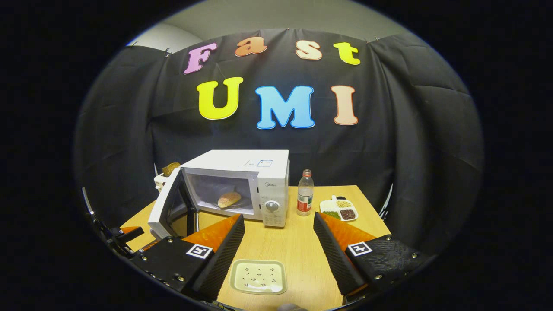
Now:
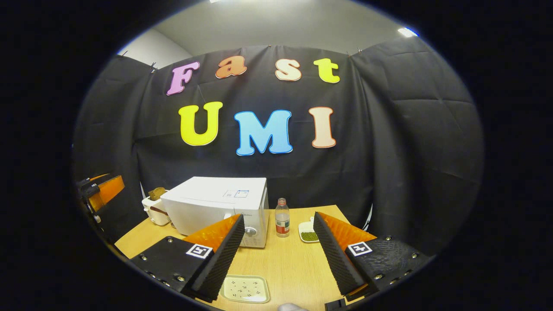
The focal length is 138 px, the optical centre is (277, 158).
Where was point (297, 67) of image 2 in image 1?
[317, 48]
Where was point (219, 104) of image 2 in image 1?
[240, 79]
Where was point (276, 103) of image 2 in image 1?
[298, 80]
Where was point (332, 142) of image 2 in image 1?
[354, 120]
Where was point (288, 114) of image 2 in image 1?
[311, 90]
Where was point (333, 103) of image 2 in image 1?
[355, 84]
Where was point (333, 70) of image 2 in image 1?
[353, 53]
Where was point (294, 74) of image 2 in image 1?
[315, 53]
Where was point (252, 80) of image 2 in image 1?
[273, 58]
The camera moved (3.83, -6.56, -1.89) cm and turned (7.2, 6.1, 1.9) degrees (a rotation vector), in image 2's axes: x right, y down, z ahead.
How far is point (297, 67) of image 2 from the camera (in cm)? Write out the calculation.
In image 1: (317, 48)
Lens distortion: too large to triangulate
Depth ≈ 77.6 cm
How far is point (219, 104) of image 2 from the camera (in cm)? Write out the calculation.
In image 1: (240, 79)
Lens distortion: too large to triangulate
Depth ≈ 76.8 cm
